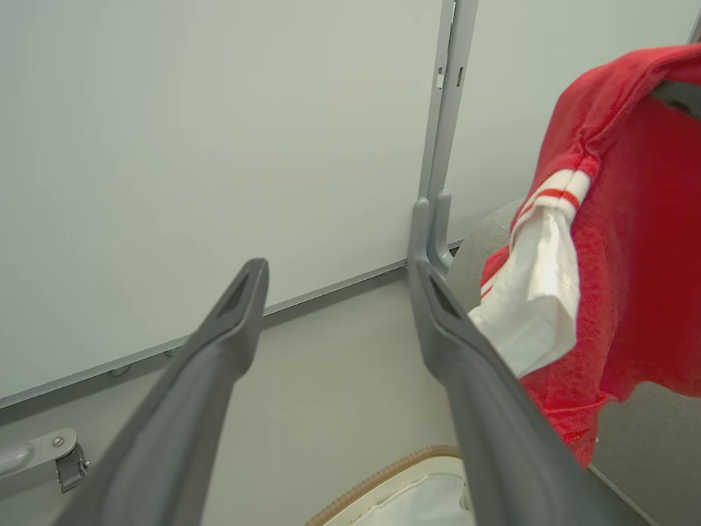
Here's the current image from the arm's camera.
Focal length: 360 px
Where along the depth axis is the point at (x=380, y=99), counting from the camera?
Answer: around 66cm
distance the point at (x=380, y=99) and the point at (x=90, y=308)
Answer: around 62cm
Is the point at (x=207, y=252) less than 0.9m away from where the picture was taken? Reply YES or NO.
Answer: YES
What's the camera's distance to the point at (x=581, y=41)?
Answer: around 86cm
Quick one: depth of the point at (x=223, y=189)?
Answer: around 58cm
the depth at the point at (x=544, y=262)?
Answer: around 13cm
